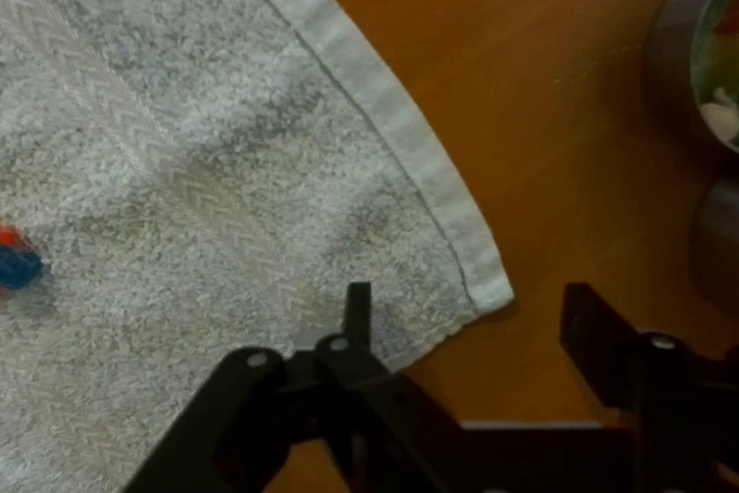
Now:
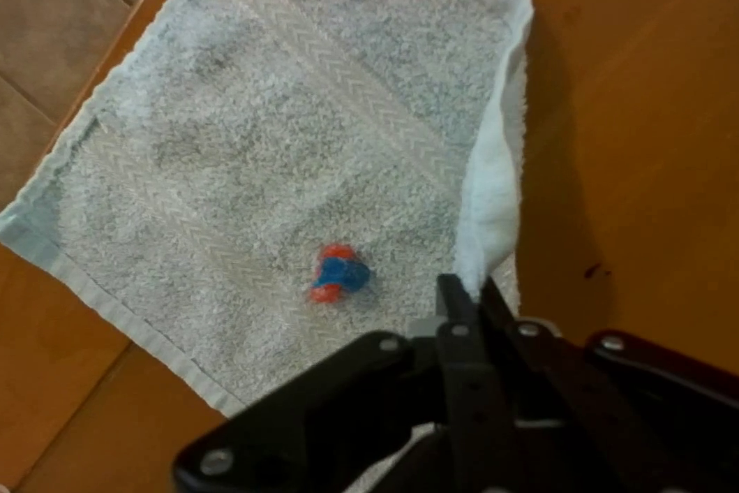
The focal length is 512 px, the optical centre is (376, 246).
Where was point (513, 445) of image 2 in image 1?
on the gripper
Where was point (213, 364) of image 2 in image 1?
out of view
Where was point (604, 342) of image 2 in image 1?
on the gripper
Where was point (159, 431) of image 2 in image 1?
out of view
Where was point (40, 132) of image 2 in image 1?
out of view
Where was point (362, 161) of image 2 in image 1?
[32, 115]
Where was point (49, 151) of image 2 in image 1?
out of view
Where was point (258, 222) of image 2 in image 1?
out of view
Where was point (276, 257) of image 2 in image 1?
out of view
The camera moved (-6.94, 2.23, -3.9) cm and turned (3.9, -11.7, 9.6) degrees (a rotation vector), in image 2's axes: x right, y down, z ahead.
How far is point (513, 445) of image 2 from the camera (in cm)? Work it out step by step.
In image 1: it moves with the camera, so can't triangulate
Depth ~ 8.0 cm
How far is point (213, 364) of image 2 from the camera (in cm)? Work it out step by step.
In image 1: out of view, so can't triangulate
Depth ~ 24.7 cm
